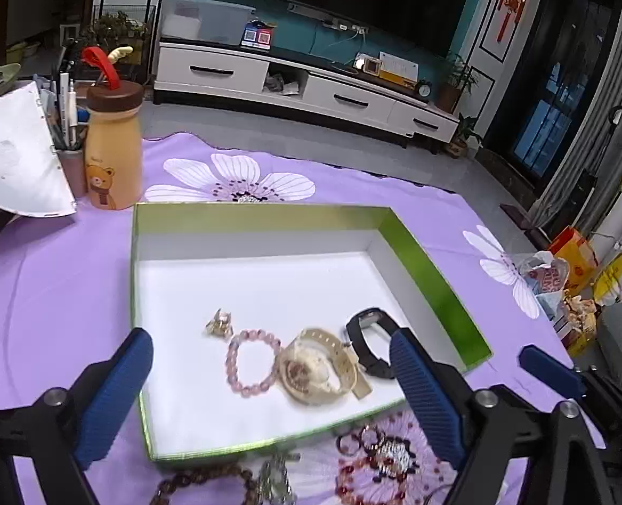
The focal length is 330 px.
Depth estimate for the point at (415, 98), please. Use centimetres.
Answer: That's 191.1 centimetres.
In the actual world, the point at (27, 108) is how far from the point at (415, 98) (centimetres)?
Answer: Estimated: 212.8 centimetres.
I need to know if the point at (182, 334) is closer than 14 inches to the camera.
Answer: yes
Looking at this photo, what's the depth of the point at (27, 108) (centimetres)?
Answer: Looks like 24.9 centimetres.
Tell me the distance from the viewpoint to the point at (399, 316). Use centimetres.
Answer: Depth: 34.9 centimetres.
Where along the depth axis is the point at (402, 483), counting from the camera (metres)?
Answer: That's 0.213 metres.
